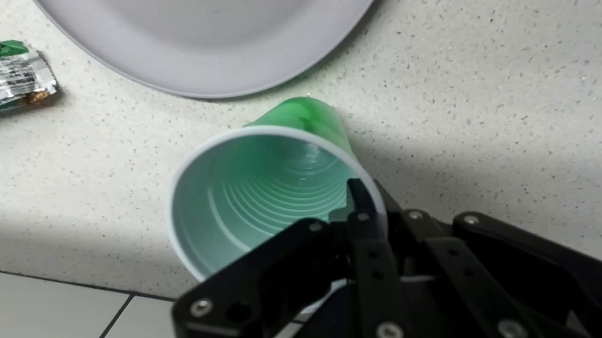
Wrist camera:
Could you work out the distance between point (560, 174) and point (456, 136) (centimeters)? 8.6 cm.
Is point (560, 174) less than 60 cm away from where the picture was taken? Yep.
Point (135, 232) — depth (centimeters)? 32.8 cm.
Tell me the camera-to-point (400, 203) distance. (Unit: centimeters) 28.7 cm.
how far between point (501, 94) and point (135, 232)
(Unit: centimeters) 33.3 cm.
